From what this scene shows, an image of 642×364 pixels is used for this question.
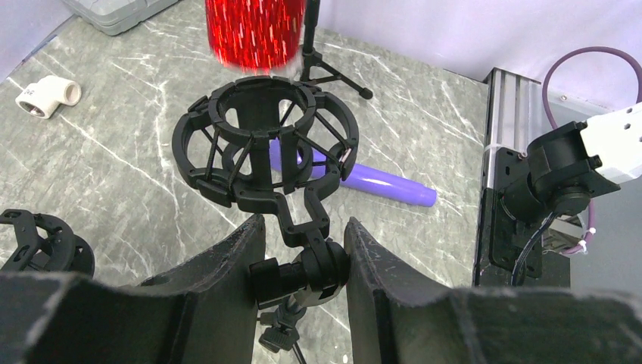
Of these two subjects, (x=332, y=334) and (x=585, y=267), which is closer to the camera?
(x=332, y=334)

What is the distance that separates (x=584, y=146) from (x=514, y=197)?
0.117 m

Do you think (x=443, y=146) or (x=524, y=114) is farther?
(x=524, y=114)

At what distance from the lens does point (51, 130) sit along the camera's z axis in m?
0.437

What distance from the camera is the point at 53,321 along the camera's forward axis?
0.032 m

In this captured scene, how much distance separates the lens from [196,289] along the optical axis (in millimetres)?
67

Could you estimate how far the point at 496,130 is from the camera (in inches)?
21.62

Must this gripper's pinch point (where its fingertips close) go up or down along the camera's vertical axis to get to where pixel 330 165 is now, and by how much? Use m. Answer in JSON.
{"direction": "up", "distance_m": 0.026}

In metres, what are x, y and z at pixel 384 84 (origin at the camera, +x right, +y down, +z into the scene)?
(0.111, -0.172, 0.565)

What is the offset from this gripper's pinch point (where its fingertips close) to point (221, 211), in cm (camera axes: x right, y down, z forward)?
(-12.0, 1.7, 27.0)

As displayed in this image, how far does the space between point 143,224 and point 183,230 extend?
0.048 metres

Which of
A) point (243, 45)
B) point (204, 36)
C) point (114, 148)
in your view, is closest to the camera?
point (243, 45)

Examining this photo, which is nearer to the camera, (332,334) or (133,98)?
(332,334)

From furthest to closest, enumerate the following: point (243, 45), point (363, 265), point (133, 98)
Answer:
1. point (133, 98)
2. point (243, 45)
3. point (363, 265)

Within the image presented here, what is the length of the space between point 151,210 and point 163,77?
0.735 ft

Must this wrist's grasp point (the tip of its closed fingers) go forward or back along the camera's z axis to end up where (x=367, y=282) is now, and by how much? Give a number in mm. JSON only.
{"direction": "back", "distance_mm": 73}

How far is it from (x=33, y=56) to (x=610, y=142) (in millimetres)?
758

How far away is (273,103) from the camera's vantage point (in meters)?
0.183

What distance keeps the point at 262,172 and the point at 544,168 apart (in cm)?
35.6

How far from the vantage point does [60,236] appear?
21.4cm

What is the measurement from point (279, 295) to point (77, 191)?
1.343 feet

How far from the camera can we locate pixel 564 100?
0.609 meters

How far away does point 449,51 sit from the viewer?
626mm

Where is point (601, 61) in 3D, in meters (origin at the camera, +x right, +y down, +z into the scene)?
(0.478, -0.208, 0.550)

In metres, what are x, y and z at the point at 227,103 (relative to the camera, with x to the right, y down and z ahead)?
(-0.049, -0.042, 0.171)

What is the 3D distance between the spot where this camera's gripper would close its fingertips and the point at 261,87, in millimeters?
80

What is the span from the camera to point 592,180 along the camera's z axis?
34.1cm
